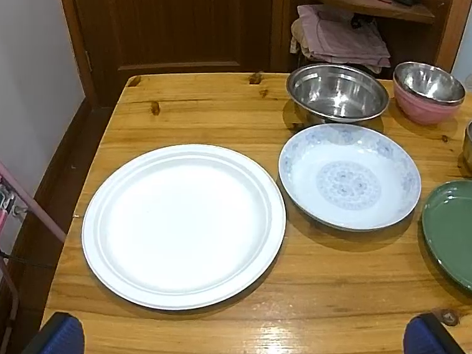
Input: Hey, quick question: would the large white plate at (185, 225) be too wide for the gripper if the fingers open to 0.1 m?
a) Yes
b) No
Output: a
Input: The pale blue patterned plate at (351, 177) is fixed in place; which horizontal direction should the large white plate at (185, 225) be shifted to reach it?
a) right
b) left
Output: a
